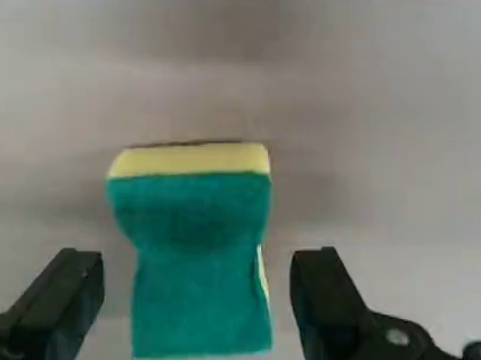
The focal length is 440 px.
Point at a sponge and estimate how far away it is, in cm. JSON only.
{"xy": [190, 204], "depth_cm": 17.6}
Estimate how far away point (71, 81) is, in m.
0.192
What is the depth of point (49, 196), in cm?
21.0
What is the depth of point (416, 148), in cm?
20.5
